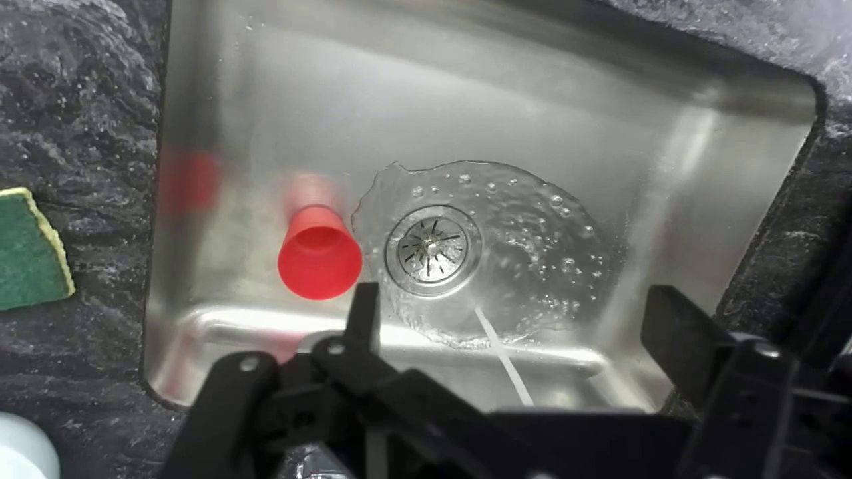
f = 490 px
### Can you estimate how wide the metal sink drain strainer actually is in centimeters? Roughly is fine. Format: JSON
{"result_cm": 11}

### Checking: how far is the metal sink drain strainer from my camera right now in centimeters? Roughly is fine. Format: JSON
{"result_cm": 56}

